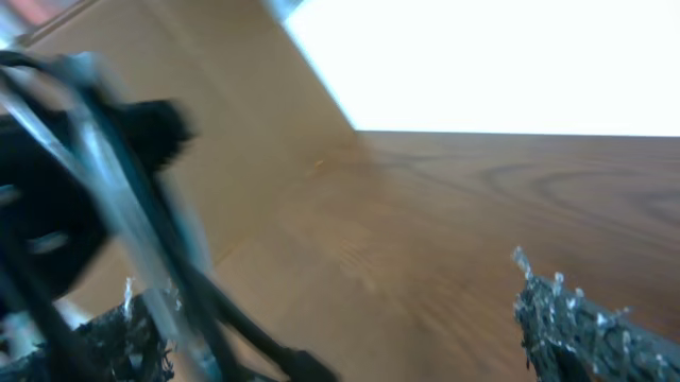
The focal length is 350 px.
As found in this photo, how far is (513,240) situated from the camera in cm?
41.8

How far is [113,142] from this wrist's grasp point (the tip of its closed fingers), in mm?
98

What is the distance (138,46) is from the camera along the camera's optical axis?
73.5 centimetres

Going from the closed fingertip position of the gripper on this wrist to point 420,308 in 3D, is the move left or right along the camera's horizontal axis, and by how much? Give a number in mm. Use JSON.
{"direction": "right", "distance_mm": 103}

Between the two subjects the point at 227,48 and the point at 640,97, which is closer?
the point at 640,97

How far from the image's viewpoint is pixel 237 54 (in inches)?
32.54

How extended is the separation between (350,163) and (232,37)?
0.41 meters

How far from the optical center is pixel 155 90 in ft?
2.50

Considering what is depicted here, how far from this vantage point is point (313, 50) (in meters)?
0.87

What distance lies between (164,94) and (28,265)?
2.466 ft

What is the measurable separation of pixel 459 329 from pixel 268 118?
2.245ft

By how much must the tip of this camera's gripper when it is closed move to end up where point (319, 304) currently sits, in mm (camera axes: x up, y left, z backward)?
(-145, 27, -443)

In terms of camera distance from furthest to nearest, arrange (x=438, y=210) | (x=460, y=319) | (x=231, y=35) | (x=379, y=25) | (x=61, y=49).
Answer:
(x=231, y=35) → (x=61, y=49) → (x=379, y=25) → (x=438, y=210) → (x=460, y=319)

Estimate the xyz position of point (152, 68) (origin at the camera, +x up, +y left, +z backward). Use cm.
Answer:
(26.6, 40.6, -75.3)

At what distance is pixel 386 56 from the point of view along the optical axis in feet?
2.21

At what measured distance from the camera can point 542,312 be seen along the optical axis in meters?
0.08

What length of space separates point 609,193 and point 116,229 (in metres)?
0.47

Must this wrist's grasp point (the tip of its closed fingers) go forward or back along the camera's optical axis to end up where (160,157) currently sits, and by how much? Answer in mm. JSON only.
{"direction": "forward", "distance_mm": 38}

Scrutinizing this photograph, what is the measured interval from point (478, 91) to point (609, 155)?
0.686 ft

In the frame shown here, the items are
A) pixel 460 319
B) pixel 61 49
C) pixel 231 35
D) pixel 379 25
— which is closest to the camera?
pixel 460 319

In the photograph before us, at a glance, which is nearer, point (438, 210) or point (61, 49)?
point (438, 210)

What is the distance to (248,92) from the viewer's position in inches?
33.54

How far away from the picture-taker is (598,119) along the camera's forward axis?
44.5cm

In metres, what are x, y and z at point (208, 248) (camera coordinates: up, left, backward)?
(-0.152, 0.324, -0.871)

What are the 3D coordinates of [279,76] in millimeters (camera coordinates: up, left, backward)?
(287, 145, -879)

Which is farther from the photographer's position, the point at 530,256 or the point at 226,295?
the point at 226,295

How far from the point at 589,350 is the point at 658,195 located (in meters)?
0.41
